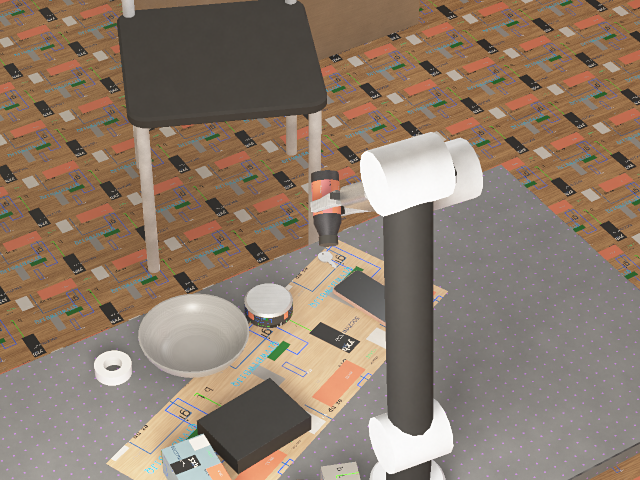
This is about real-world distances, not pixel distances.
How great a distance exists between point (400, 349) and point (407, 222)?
22.7 centimetres

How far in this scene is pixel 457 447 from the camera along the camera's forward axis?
2.664 m

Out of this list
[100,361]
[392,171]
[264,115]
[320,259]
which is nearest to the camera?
[392,171]

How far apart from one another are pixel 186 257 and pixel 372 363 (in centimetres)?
116.8

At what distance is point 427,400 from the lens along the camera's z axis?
2.425 m

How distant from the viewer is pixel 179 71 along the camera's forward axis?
365.6 centimetres

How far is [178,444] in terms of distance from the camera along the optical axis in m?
2.589

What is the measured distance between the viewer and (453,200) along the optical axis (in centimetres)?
236.6

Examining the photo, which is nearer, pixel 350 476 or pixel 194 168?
pixel 350 476

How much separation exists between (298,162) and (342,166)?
0.112m

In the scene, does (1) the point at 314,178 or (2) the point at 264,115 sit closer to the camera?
(1) the point at 314,178

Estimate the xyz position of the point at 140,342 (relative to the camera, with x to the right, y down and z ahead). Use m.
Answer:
(-0.302, 0.173, 2.763)

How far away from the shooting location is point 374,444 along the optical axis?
251.5 centimetres

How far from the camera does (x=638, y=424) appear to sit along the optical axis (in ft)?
8.869

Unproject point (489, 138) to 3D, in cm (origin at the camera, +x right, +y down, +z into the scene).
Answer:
(43.6, -26.1, 422.1)

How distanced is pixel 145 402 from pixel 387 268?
62.9cm

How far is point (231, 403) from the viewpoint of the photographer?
268.4 cm
